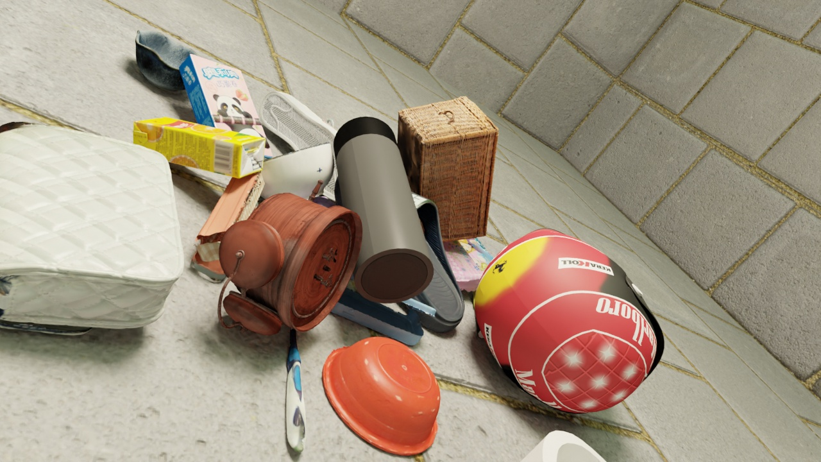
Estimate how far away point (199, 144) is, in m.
0.65
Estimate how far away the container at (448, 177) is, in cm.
86.8
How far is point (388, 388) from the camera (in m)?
0.54
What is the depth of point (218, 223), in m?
0.61
